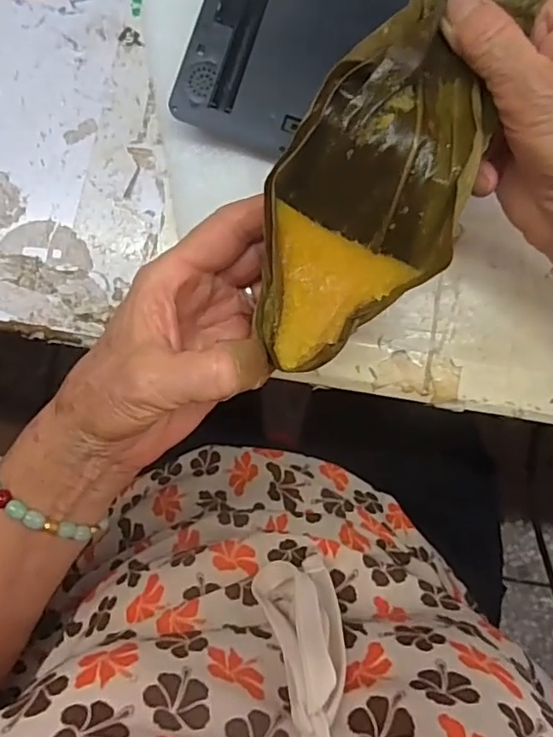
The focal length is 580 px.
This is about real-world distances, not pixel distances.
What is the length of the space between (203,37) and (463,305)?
0.633 ft

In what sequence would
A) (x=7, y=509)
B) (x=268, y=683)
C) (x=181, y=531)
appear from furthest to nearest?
(x=181, y=531) → (x=7, y=509) → (x=268, y=683)

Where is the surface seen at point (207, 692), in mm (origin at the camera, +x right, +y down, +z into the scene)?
(-26, 120, 232)

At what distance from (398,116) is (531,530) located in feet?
3.386

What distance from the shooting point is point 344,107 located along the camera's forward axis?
0.213 meters

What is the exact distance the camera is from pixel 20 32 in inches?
12.12

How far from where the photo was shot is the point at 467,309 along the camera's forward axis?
0.993 ft

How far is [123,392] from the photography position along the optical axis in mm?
227

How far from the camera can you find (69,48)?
308mm

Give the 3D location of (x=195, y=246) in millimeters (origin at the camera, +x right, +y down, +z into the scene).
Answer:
(-34, -53, 244)

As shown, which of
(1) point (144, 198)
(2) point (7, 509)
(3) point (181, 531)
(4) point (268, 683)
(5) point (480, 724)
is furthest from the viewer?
(3) point (181, 531)

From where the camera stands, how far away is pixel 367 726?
0.743ft

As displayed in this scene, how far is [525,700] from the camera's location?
23.3 centimetres

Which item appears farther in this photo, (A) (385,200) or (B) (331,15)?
(B) (331,15)

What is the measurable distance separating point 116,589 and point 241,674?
11.1 cm

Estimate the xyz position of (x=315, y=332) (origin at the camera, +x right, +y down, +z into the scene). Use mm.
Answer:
(15, -14, 215)

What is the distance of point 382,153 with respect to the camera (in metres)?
0.214

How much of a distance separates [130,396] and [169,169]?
0.462 feet

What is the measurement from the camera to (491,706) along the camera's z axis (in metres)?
0.222

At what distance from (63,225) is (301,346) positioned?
0.559 feet

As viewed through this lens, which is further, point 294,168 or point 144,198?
point 144,198

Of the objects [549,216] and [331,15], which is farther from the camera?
[331,15]

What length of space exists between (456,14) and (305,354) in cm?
14.7
